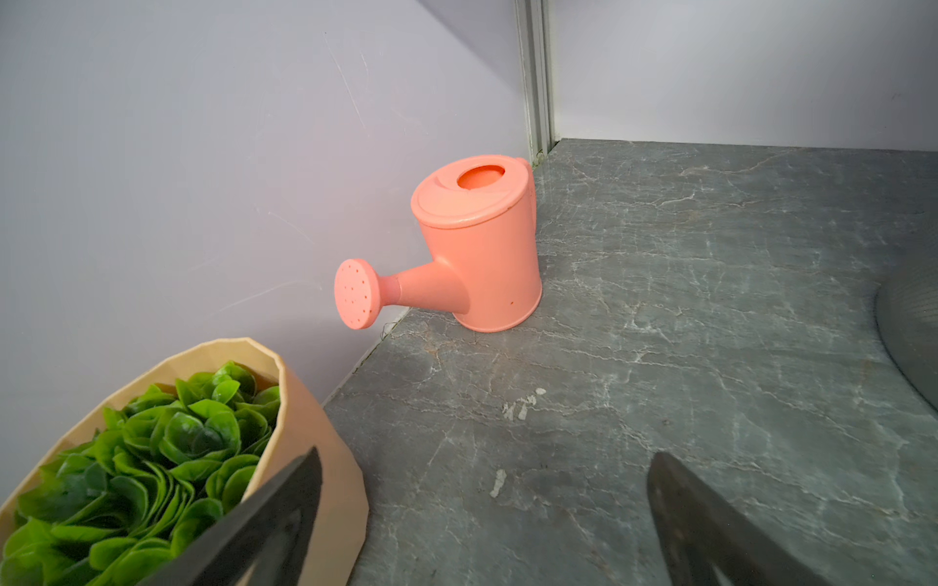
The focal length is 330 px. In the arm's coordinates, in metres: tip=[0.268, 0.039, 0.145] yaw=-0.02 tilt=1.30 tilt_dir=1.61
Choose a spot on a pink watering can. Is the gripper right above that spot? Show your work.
Pink watering can: at (474, 204)
Going straight down, the gripper lands at: (520, 572)
Error right in the picture ≈ -0.003 m
Error up in the picture ≈ 0.177 m
Picture right, in the arm's axes = (cos(yaw), sin(yaw)) = (cos(-0.02), sin(-0.02)) = (1.000, -0.020)
Picture up, in the arm's axes = (-sin(yaw), cos(yaw)) = (0.020, 1.000)
Move = error right * picture right + error up * picture up = -0.003 * (1.000, -0.020) + 0.177 * (0.020, 1.000) = (0.001, 0.177) m
Target = tip + move = (0.268, 0.039) + (0.001, 0.177) = (0.269, 0.216) m
Length of the move = sqrt(0.001^2 + 0.177^2) = 0.177 m
Lined up (within 0.02 m)? 0.177 >= 0.02, so no
